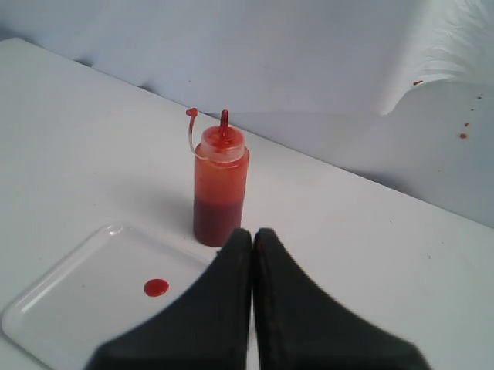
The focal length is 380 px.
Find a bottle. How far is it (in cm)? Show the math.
Pixel: (220, 190)
Edge pixels: (195, 178), (246, 179)
Span in pixels = √((246 - 195)² + (179 - 178)²) = 51 px
True span ≈ 6.6 cm
Depth = focal length × true span / span in pixels = 380 × 6.6 / 51 = 49.2 cm
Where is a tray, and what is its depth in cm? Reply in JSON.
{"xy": [69, 304], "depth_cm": 45.1}
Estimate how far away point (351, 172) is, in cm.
72.2
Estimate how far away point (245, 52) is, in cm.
69.0
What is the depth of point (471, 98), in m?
0.554
